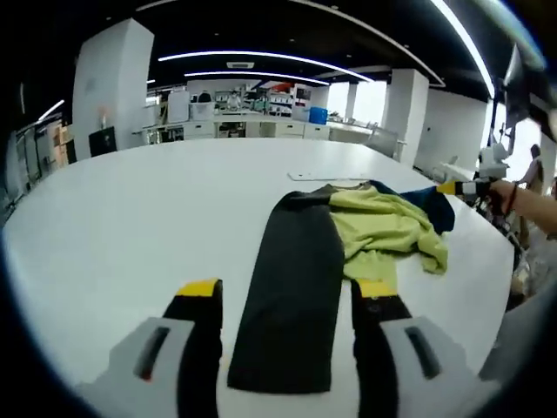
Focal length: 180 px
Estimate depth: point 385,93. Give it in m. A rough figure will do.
3.74
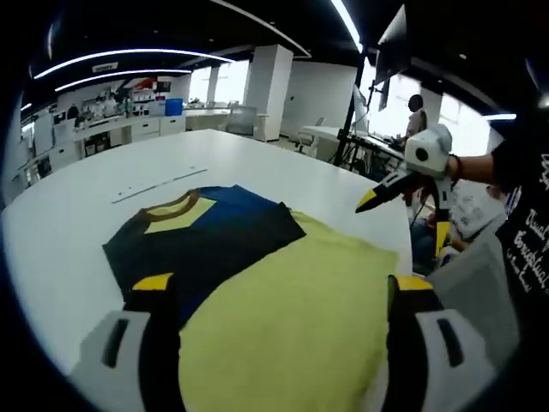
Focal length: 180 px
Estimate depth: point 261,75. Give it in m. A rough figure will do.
3.65
